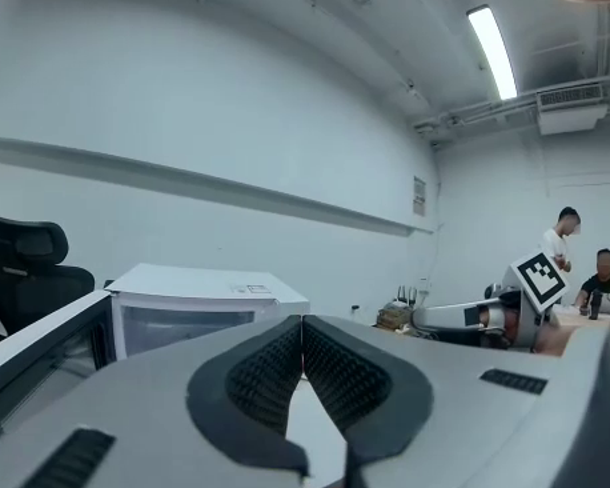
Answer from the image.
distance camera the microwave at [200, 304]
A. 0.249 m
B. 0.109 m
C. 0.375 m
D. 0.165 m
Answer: C
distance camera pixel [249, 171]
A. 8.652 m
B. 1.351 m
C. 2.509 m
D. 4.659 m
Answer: B
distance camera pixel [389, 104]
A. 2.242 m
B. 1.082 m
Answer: A
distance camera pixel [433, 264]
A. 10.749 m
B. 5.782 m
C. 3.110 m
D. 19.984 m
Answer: C
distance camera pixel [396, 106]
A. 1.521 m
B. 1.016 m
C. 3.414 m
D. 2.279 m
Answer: D
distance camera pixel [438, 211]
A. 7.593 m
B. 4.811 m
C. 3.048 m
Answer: C
